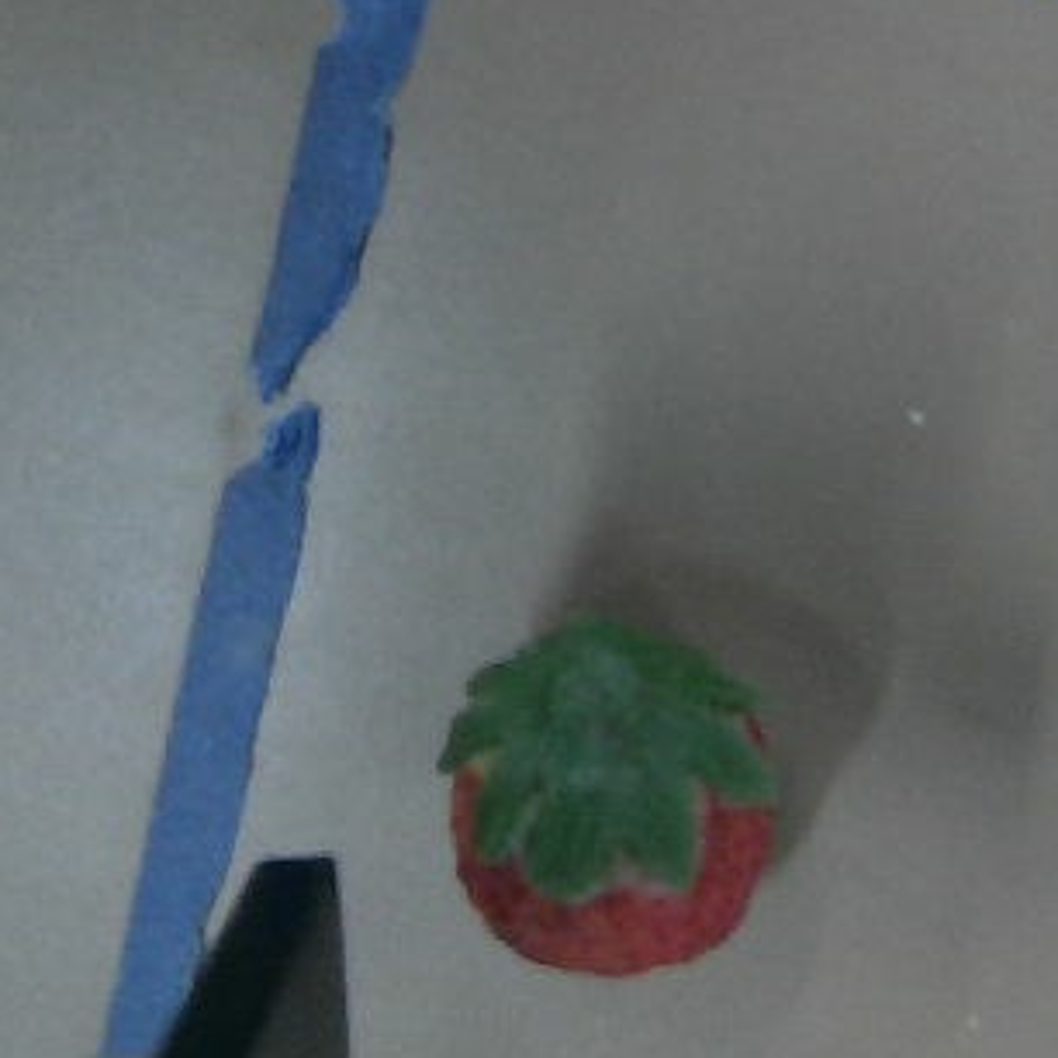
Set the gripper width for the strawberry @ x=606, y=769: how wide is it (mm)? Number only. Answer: 30
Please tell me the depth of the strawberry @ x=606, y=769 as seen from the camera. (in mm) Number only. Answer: 144
